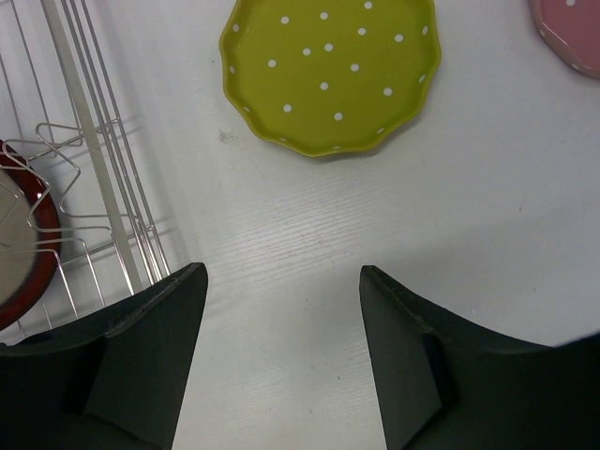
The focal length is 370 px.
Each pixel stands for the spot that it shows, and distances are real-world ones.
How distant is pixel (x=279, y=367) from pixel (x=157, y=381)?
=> Around 247 millimetres.
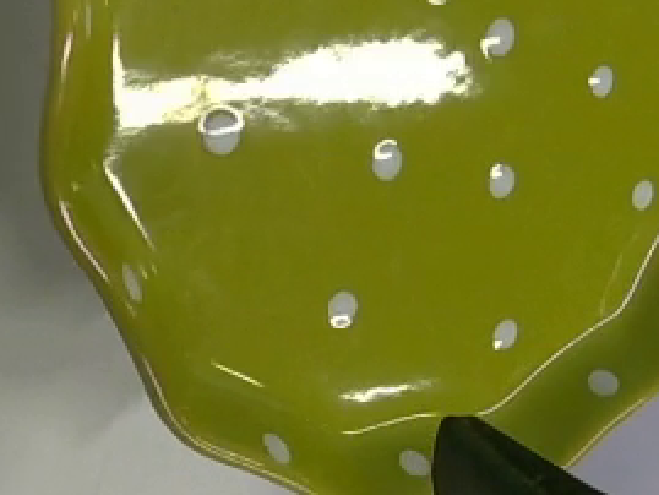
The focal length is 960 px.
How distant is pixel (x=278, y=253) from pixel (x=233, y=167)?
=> Around 20 millimetres.
